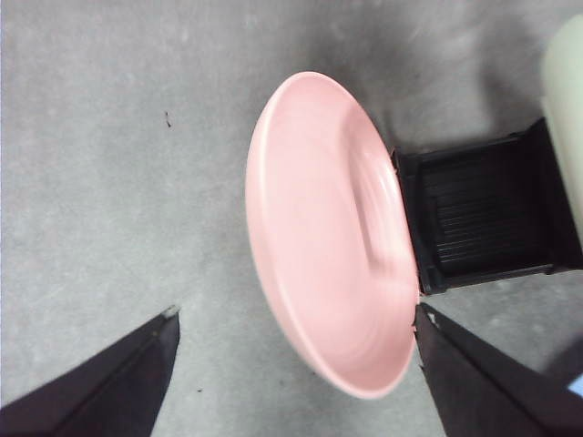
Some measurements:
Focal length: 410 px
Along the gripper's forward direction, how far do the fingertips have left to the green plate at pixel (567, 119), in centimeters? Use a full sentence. In the pointing direction, the distance still to close between the jaws and the green plate at pixel (567, 119) is 9.9 centimeters.
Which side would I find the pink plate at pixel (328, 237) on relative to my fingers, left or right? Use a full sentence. Relative to my fingers, the pink plate at pixel (328, 237) is on my right.
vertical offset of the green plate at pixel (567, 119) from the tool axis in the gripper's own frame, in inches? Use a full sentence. For the arm to point straight at the green plate at pixel (567, 119), its up/down shift in the gripper's own frame is 1.8 inches up.
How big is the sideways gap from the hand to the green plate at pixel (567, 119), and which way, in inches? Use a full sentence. Compared with the fingertips, the green plate at pixel (567, 119) sits off to the side by 5.1 inches right.
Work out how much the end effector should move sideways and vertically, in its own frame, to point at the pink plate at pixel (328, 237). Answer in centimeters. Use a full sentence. The alignment correction needed for the pink plate at pixel (328, 237) in gripper coordinates is 1.9 centimeters right and 3.5 centimeters down.
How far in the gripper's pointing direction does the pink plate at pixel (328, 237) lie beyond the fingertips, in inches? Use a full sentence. The fingertips would draw even with the pink plate at pixel (328, 237) after a forward move of 5.7 inches.
